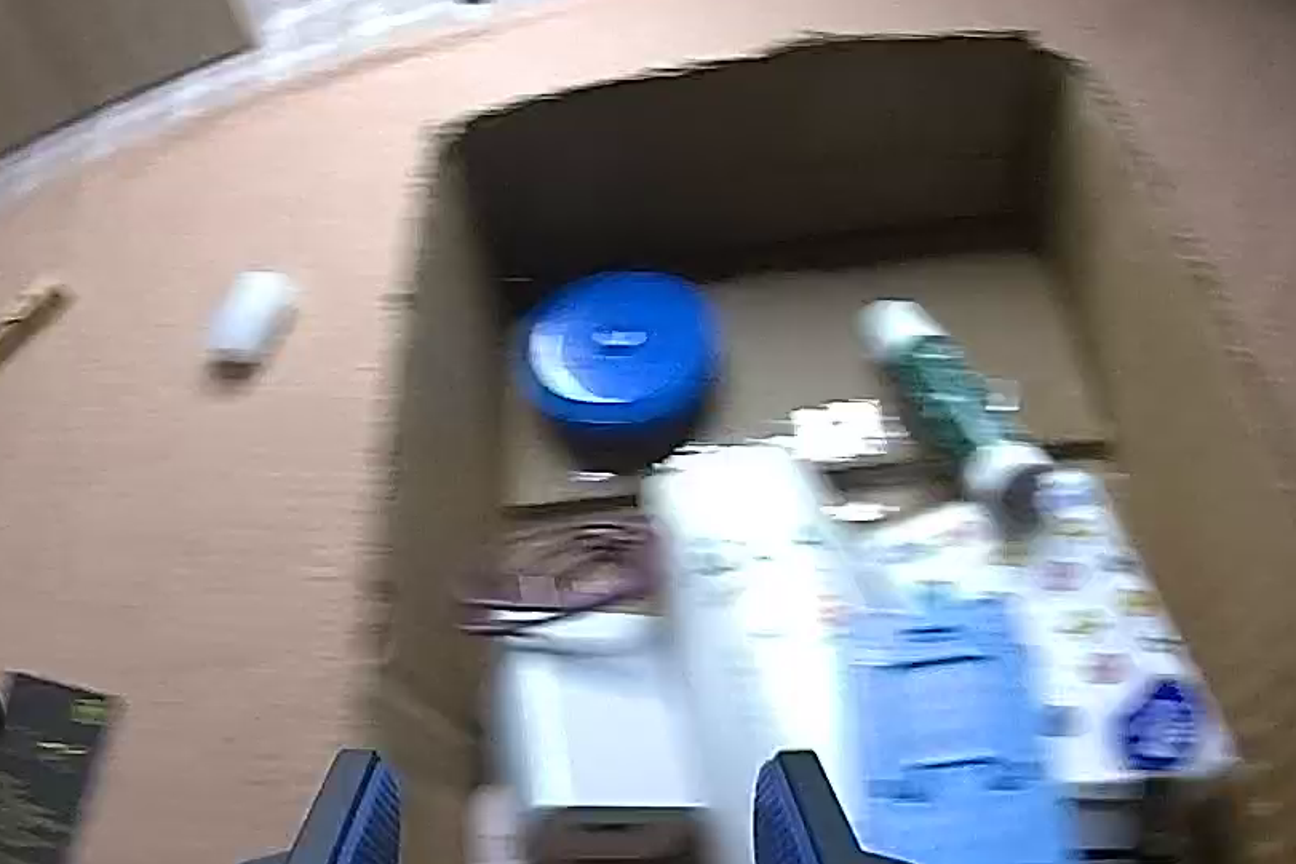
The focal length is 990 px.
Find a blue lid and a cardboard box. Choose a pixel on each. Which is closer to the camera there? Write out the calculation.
Blue lid: pixel (620, 360), depth ~ 24.7 cm
Cardboard box: pixel (1176, 312), depth ~ 18.2 cm
Compare the depths: 18.2 < 24.7
Closer to the camera: cardboard box
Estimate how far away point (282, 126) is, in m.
0.375
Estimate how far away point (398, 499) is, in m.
0.197
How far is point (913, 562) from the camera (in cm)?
19.3
